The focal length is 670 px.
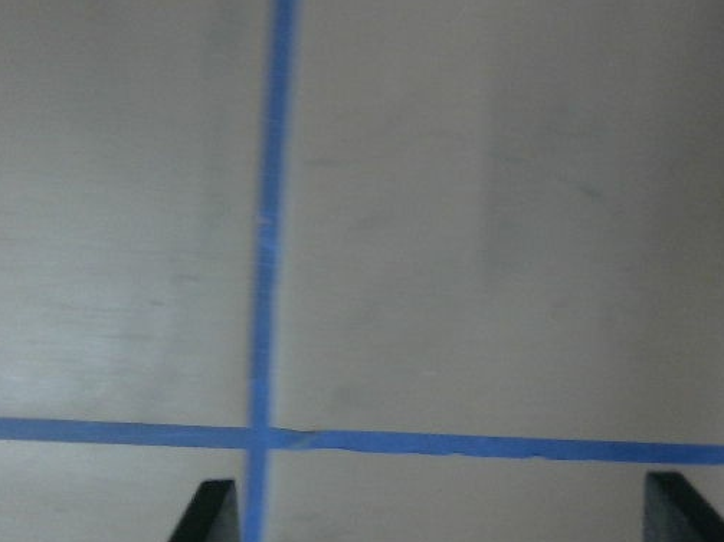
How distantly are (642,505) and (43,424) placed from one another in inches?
10.47

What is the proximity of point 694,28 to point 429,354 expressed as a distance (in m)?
0.170

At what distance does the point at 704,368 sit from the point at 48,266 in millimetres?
281

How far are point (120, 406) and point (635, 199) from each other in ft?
0.765

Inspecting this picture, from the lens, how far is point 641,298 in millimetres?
281

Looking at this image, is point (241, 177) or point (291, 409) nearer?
point (241, 177)

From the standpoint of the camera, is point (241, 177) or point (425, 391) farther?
point (425, 391)

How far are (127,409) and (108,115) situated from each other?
0.402 ft

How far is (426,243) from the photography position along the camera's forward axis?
10.85 inches

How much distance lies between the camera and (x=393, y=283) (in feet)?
0.916

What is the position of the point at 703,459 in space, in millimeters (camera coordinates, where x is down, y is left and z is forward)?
(85, -153, 297)

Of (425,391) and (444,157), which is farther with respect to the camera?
(425,391)

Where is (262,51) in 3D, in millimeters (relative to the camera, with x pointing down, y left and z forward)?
(-85, 38, 259)

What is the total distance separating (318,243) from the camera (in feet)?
0.904

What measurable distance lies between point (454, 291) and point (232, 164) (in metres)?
0.104

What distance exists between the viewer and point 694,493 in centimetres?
13.1

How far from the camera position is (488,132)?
0.872 ft

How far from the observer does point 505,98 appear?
263 mm

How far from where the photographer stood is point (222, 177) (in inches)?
10.61

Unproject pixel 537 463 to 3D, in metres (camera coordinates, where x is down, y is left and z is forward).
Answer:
(0.086, -0.078, 0.297)

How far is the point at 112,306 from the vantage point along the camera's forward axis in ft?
0.922
